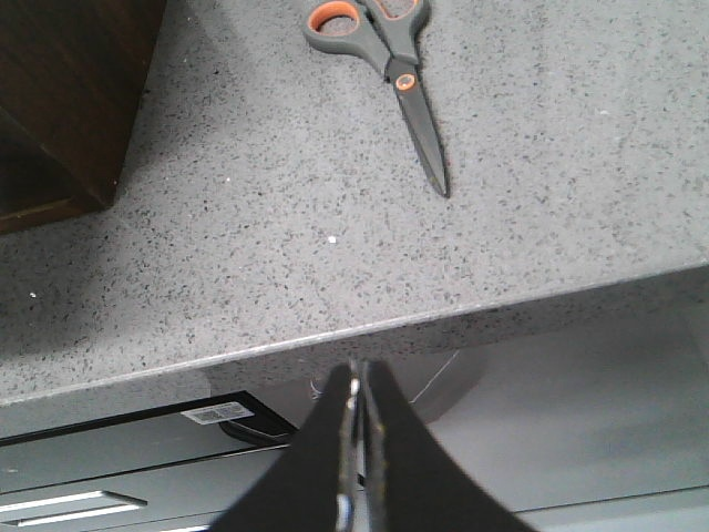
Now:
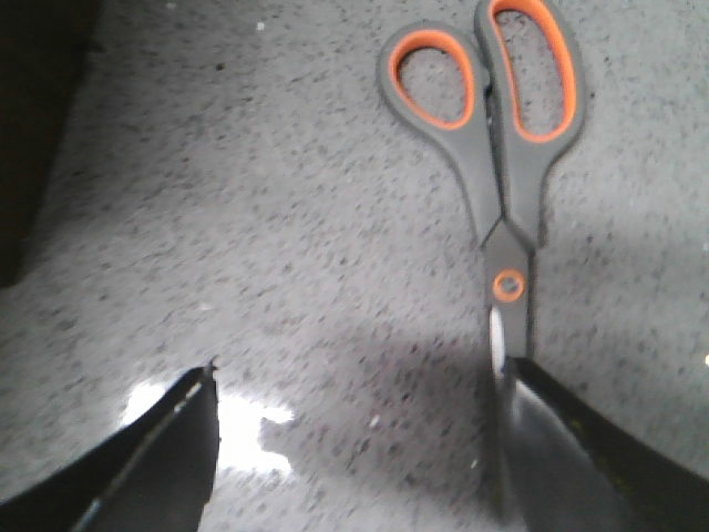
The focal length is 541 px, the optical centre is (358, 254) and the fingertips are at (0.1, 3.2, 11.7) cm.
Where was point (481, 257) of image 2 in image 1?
[390, 86]
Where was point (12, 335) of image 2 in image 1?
[113, 229]
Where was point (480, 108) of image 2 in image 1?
[364, 20]
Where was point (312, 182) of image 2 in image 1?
[280, 95]
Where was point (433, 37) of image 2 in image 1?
[330, 6]
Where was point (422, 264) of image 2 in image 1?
[356, 103]
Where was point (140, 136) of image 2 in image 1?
[176, 117]
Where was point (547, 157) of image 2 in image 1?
[409, 22]
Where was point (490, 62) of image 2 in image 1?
[363, 2]
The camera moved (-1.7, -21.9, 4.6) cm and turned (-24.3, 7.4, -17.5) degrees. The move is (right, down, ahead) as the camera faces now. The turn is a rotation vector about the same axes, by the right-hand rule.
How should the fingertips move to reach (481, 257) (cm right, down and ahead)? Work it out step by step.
In image 1: (390, 86)
Lens distortion: small
Corrected for the turn = (390, 86) rotated by (24.3, -7.4, 17.5) degrees = (422, -206)
Shift in y = -206 - 257 = -463 px
Pixels from centre = -206 - 254 = -460 px
Depth = (focal length * move down - pixels from centre * move ahead) / shift = (541 * (-21.9) - (-460) * 4.6) / (-463) = (-11847.9 - (-2116)) / (-463) = -9731.9 / (-463) = 21.0 cm
Right of the camera = (x - centre x) * depth / focal length = (481 - 358) * 21.0 / 541 = 4.8 cm
Down from the camera = (y - centre y) * depth / focal length = (257 - 254) * 21.0 / 541 = 0.1 cm
From the fingertips = (right, down, depth) - fingertips = (4.8, 0.1, 21.0) - (0.1, 3.2, 11.7) = (4.7, -3.1, 9.3) cm
If I closed now, would that point be between the fingertips? no
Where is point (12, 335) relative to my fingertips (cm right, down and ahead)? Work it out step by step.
In image 1: (113, 229)
Lens distortion: small
Corrected for the turn = (113, 229) rotated by (24.3, -7.4, 17.5) degrees = (38, -139)
Shift in y = -139 - 335 = -474 px
Pixels from centre = -139 - 254 = -393 px
Depth = (focal length * move down - pixels from centre * move ahead) / shift = (541 * (-21.9) - (-393) * 4.6) / (-474) = (-11847.9 - (-1807.8)) / (-474) = -10040.1 / (-474) = 21.2 cm
Right of the camera ~ -13.4 cm
Down from the camera ~ 3.1 cm
From the fingertips = (right, down, depth) - fingertips = (-13.4, 3.1, 21.2) - (0.1, 3.2, 11.7) = (-13.5, -0.1, 9.5) cm
If I closed now, would that point be between the fingertips? no
